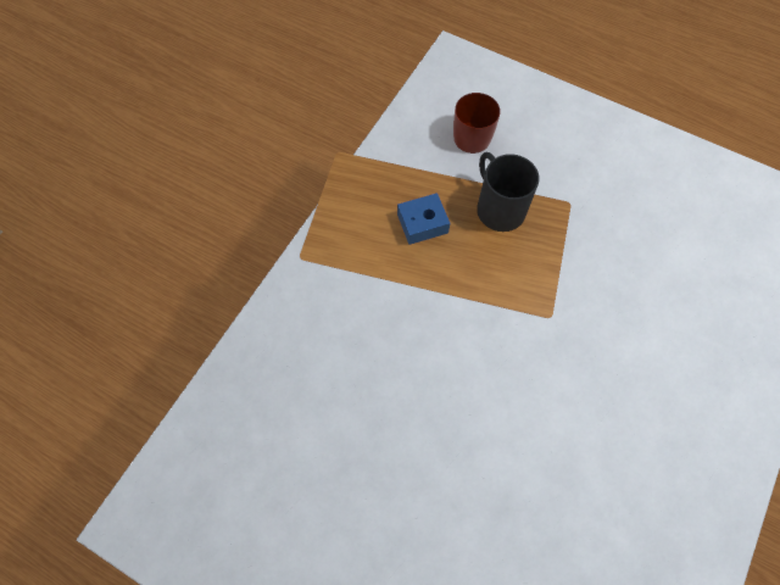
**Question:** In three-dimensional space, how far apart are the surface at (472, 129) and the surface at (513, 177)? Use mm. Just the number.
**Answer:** 108

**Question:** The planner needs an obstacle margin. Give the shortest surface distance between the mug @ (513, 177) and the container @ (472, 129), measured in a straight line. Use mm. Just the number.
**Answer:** 45

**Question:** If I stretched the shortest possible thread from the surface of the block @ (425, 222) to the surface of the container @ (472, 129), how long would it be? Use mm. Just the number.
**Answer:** 118

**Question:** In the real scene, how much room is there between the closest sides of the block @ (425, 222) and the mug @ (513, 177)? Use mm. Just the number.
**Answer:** 60

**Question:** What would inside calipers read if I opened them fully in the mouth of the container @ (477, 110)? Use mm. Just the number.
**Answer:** 75

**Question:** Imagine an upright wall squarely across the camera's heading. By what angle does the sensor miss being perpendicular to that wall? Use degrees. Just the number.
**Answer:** 24

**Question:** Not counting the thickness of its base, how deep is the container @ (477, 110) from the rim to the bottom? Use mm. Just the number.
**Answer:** 72

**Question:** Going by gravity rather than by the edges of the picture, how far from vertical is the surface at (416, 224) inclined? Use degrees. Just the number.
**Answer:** 89

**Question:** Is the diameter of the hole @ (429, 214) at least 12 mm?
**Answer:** Yes.

